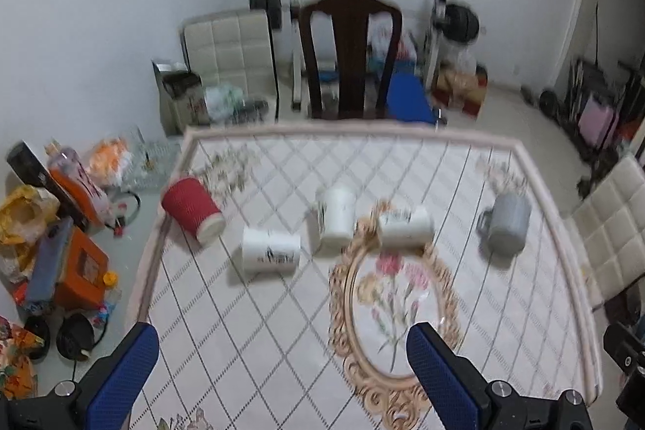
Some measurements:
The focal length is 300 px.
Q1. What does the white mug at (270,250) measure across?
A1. Approx. 87mm.

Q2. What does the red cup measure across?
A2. Approx. 77mm.

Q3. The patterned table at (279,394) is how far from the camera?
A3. Approx. 385mm.

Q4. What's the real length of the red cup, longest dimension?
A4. Approx. 125mm.

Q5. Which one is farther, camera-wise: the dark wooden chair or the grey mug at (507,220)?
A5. The dark wooden chair.

